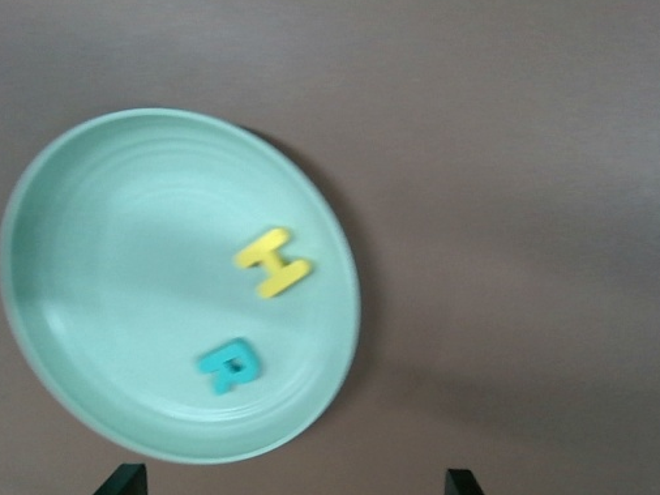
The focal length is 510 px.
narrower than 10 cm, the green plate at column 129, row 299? no
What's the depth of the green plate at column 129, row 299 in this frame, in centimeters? 29.9 cm
